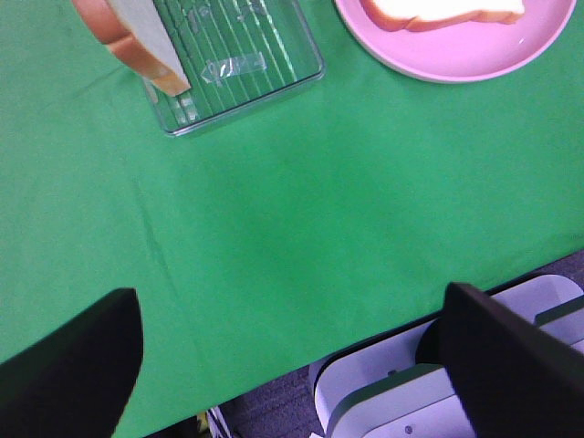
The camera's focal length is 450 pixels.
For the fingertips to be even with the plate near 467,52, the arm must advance 30.8 cm.
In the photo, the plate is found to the right of the gripper.
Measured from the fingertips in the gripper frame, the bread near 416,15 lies 10.8 cm to the right, 8.1 cm up and 29.8 cm forward.
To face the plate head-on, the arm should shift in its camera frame up.
